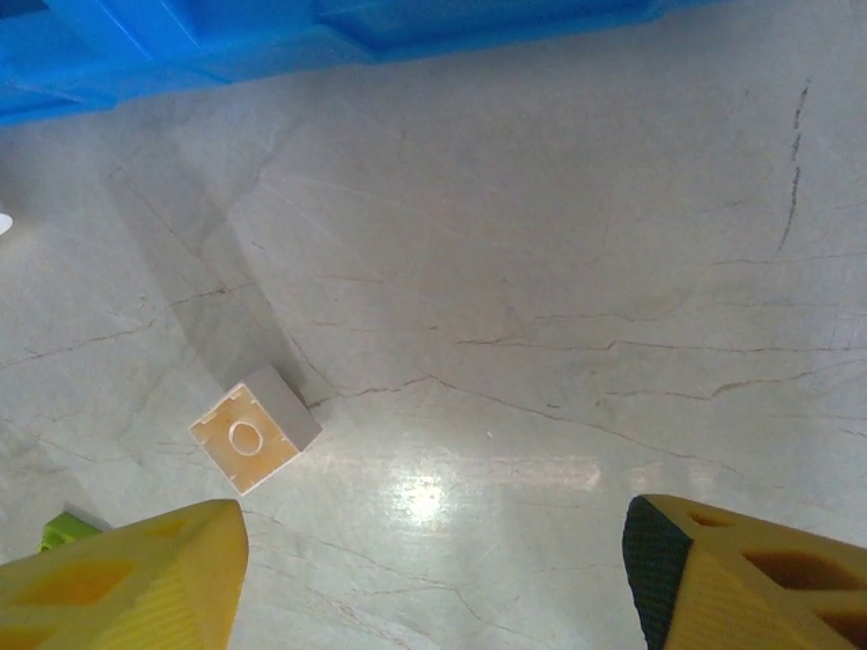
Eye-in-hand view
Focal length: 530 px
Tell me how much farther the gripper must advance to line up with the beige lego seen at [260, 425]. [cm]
Roughly 7.9 cm
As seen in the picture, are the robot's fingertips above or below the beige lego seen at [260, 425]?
Below
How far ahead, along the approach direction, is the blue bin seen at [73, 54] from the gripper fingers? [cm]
Roughly 7.1 cm
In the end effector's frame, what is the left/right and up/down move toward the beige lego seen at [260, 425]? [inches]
Left 2.3 in; down 1.5 in
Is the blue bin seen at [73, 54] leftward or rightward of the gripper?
Left
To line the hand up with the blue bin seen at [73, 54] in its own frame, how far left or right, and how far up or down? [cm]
Left 8.5 cm; up 7.5 cm
